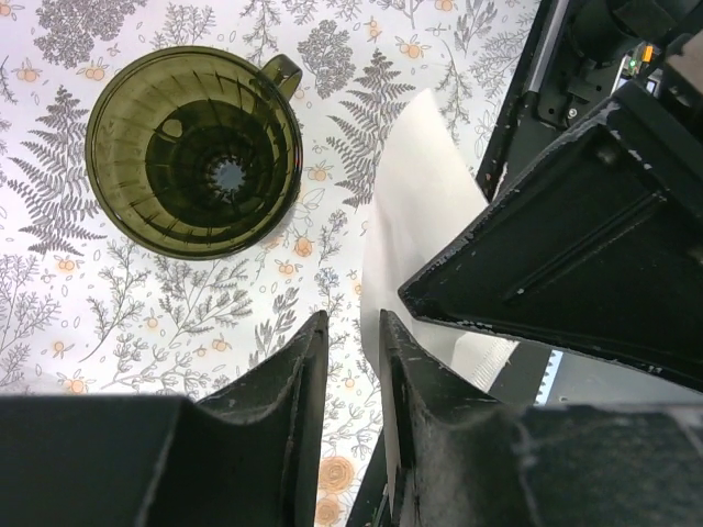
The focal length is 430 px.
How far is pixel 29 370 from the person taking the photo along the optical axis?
40.5cm

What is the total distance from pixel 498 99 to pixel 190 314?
37.6 centimetres

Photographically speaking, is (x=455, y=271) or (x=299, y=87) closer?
(x=455, y=271)

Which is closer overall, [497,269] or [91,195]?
[497,269]

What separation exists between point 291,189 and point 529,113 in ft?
1.070

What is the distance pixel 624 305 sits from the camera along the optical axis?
0.106 m

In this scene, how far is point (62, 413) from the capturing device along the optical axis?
0.108 feet

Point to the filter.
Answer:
(423, 210)

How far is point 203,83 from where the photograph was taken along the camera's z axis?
227 mm

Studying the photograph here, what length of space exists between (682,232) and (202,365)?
409 mm

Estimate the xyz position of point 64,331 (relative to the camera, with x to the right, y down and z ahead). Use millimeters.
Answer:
(-280, 63, 407)

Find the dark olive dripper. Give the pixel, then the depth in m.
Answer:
[192, 154], 0.268 m

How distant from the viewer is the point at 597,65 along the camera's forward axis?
0.431 metres

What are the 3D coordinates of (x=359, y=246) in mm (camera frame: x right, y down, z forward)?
(2, -18, 431)

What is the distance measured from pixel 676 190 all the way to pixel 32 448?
0.357 ft

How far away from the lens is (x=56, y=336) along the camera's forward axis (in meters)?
0.406

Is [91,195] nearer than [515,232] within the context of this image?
No

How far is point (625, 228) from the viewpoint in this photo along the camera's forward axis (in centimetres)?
10.3

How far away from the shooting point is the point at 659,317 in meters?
0.102
